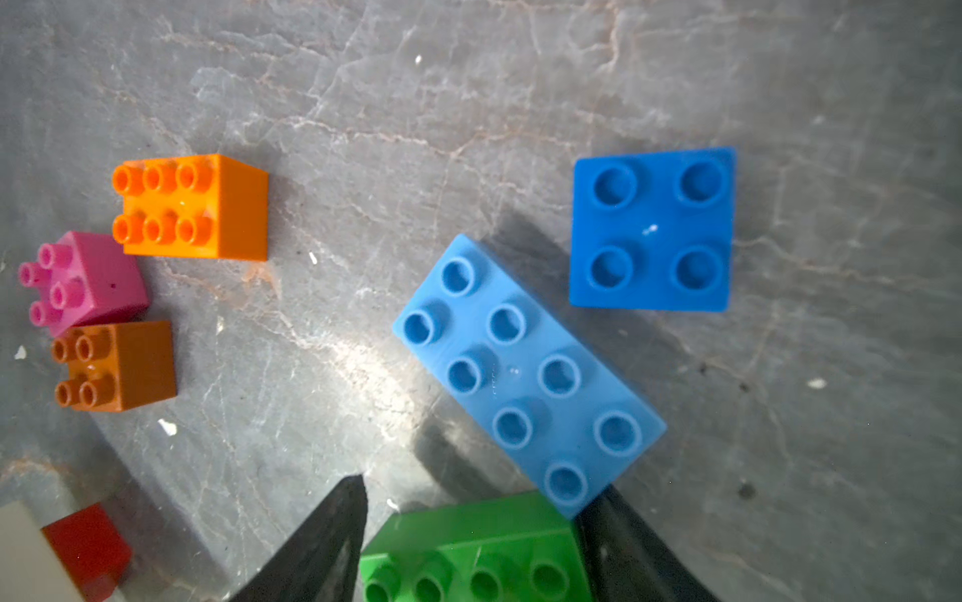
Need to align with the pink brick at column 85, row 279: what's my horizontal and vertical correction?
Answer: 15.3 centimetres left; 3.6 centimetres up.
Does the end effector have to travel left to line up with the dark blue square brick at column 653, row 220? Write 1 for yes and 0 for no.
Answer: 0
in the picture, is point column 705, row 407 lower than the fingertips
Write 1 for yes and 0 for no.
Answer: 0.
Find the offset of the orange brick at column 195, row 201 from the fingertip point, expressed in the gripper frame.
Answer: 9.4 centimetres left; 6.5 centimetres up; 5.1 centimetres forward.
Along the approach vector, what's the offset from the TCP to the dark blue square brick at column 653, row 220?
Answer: 0.8 centimetres.
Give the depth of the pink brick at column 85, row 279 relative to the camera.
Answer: 13.3 centimetres.
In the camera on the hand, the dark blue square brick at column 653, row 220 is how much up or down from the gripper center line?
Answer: 7.0 centimetres up.
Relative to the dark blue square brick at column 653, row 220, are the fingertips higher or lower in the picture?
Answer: Lower.
